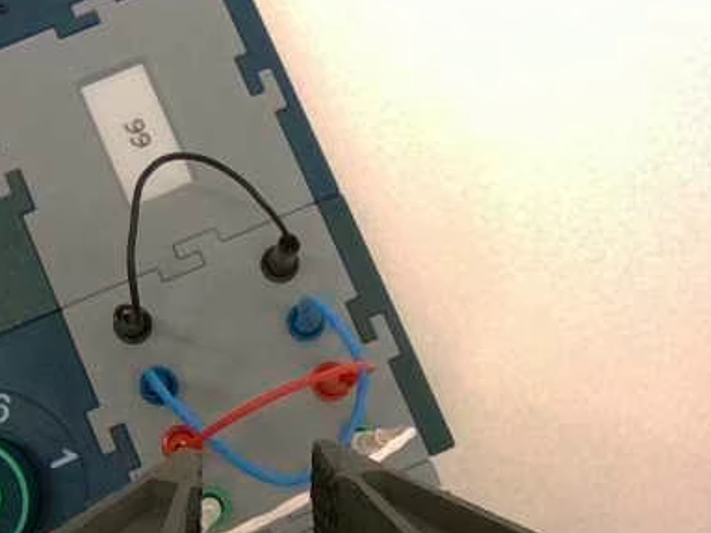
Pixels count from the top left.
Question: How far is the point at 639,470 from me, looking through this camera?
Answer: Approximately 38.7 cm.

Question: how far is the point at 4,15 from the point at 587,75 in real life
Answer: My estimate is 27.7 cm.

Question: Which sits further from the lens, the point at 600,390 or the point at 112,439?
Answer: I'd go with the point at 600,390.

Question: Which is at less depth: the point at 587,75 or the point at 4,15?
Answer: the point at 4,15

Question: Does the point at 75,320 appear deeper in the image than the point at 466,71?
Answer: No

